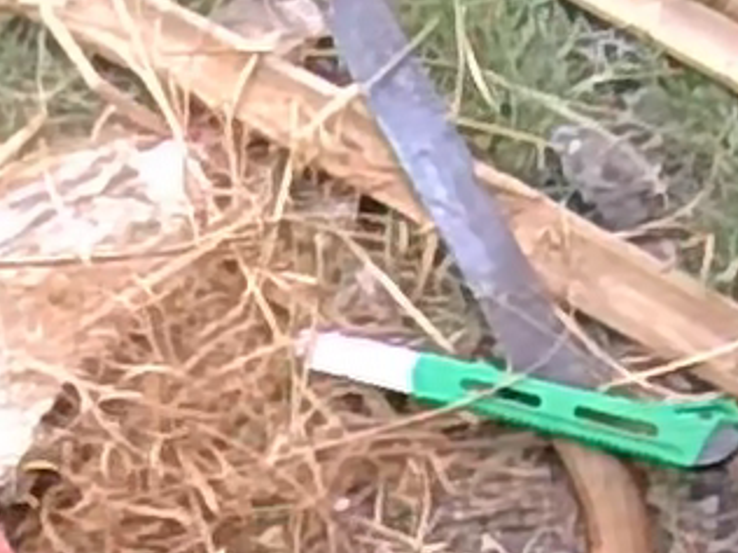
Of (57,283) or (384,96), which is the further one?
(384,96)

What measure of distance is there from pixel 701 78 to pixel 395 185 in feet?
0.529

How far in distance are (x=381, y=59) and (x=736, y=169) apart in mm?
174

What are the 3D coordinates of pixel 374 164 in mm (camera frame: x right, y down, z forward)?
(3, -52, 737)

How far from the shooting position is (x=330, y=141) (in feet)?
2.365

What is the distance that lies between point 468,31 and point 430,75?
0.105 ft

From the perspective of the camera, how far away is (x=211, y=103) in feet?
2.423

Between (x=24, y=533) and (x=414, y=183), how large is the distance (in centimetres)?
23.4

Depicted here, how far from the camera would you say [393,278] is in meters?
0.728

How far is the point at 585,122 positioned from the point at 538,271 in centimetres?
8.0

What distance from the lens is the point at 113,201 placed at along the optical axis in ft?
2.219

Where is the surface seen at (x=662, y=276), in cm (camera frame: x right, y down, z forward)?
(13.4, 0.0, 73.0)

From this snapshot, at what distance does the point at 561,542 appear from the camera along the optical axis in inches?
27.18

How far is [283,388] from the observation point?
69.3cm

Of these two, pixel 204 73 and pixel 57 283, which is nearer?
pixel 57 283

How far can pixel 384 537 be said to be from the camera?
2.273ft

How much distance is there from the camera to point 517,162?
29.25 inches

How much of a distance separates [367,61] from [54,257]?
181 mm

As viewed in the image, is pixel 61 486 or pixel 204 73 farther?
pixel 204 73

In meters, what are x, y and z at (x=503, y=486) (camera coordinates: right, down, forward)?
(0.059, 0.093, 0.701)

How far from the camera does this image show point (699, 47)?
0.770m
